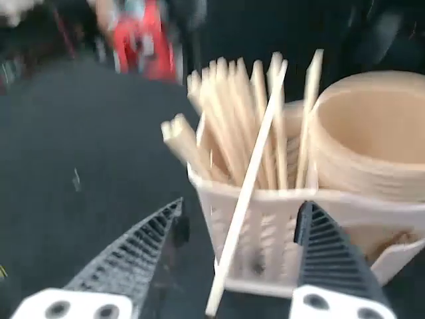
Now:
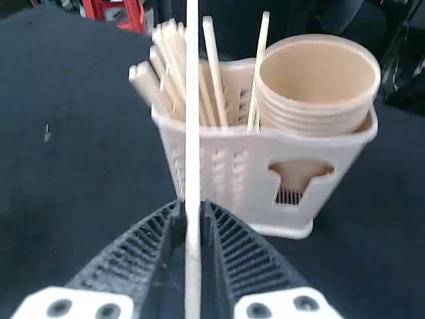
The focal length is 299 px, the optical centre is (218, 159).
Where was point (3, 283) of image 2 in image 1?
out of view
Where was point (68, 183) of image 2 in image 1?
[96, 238]
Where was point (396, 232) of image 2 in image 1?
out of view
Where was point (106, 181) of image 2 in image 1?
hidden
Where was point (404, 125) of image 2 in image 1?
out of view
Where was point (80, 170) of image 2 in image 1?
[110, 223]
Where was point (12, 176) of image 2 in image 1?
[41, 229]
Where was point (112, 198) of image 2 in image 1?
hidden
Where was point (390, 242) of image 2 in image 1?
out of view
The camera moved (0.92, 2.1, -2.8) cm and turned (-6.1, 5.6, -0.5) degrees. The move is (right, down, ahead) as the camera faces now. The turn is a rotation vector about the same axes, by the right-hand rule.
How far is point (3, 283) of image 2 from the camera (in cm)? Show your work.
Same point in image 1: out of view, so can't triangulate
Depth by eye ≈ 27.9 cm
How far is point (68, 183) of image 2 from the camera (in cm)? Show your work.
Same point in image 1: (96, 238)
Lens distortion: small
Corrected for the turn = (96, 238) rotated by (6.1, -5.6, 0.5) degrees = (63, 206)
Shift in y = 206 − 183 = 23 px
Pixels from centre = 206 − 159 = 47 px
Depth = (focal length × move down − pixels from centre × move ahead) / shift = (299 × 2.1 − 47 × (-2.8)) / 23 = (627.9 − (-131.6)) / 23 = 759.5 / 23 = 33.0 cm
